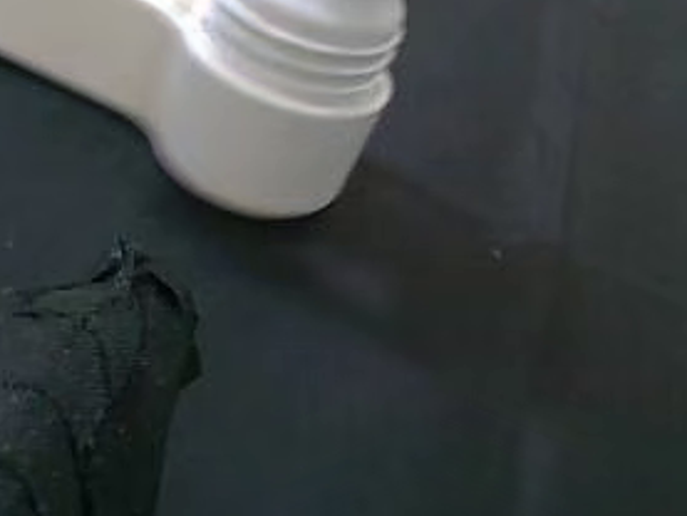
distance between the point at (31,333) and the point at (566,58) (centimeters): 43.8
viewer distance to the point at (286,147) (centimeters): 26.9
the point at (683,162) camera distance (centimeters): 44.7
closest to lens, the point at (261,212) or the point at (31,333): point at (31,333)
